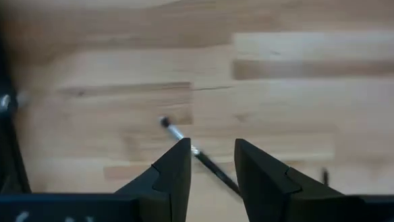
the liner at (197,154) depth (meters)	0.241
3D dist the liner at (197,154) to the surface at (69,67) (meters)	0.155
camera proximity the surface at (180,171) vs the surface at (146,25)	surface at (180,171)
